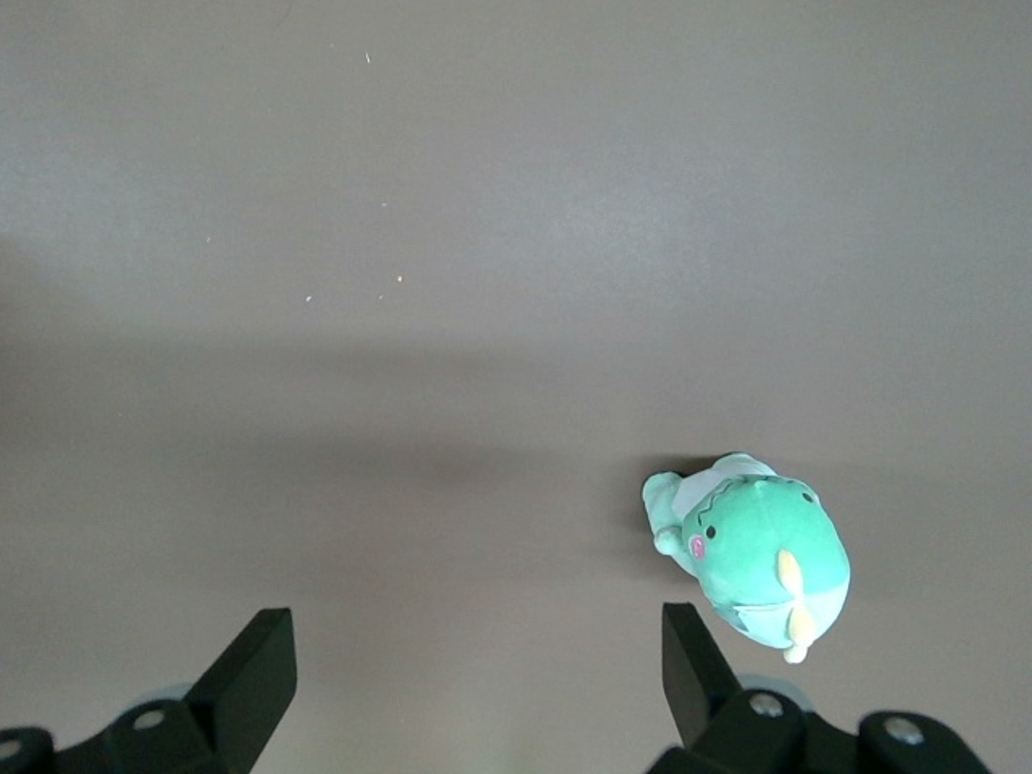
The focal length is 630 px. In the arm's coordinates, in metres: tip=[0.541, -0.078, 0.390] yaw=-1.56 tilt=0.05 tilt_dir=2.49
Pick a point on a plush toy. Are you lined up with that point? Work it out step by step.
Plush toy: pixel (750, 531)
Spot straight below the gripper: (517, 387)
Gap right in the picture ~ 0.151 m
Gap up in the picture ~ -0.067 m
Picture right, in the arm's axes = (cos(yaw), sin(yaw)) = (cos(-1.56), sin(-1.56)) = (0.011, -1.000)
Picture up, in the arm's axes = (-sin(yaw), cos(yaw)) = (1.000, 0.011)
Move = gap right * picture right + gap up * picture up = 0.151 * (0.011, -1.000) + (-0.067) * (1.000, 0.011) = (-0.065, -0.152) m
Target = tip + move = (0.541, -0.078) + (-0.065, -0.152) = (0.476, -0.230) m
Length of the move = sqrt((-0.065)**2 + (-0.152)**2) = 0.165 m
Lined up (within 0.02 m)? 0.165 >= 0.02, so no
